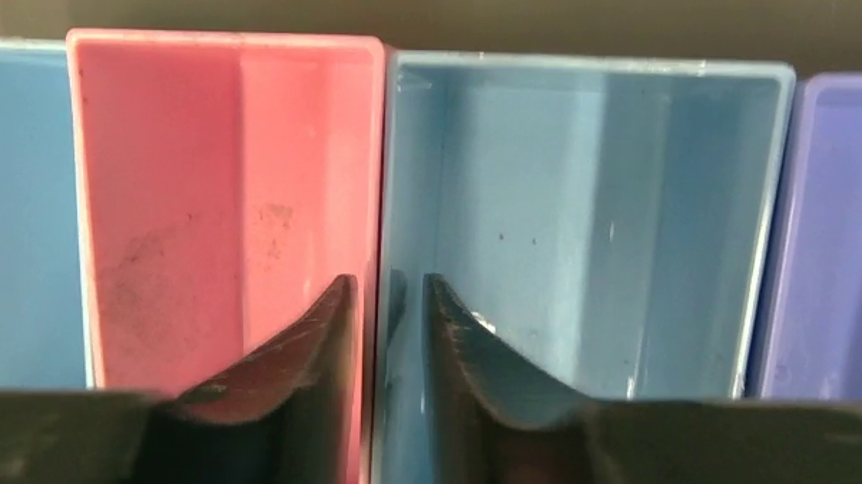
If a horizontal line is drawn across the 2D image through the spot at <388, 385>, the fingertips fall above it.
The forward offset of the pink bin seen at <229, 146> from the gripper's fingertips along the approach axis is 5.8 centimeters.
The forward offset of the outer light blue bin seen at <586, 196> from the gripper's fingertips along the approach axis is 3.2 centimeters.
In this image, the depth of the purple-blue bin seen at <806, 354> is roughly 16.4 centimeters.
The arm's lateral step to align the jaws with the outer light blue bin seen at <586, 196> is 6.0 centimeters to the right.
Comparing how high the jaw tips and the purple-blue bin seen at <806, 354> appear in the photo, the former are higher.
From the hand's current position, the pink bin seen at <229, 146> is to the left.
